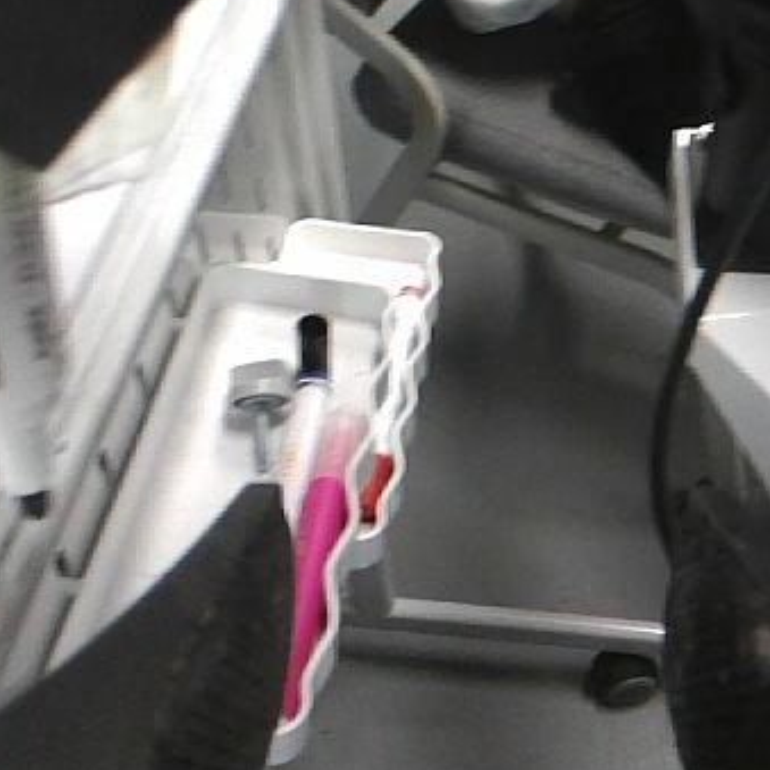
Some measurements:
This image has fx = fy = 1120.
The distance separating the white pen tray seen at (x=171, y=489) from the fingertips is 35.7 cm.
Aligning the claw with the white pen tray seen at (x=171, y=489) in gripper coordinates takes 11.9 cm to the left and 17.5 cm down.
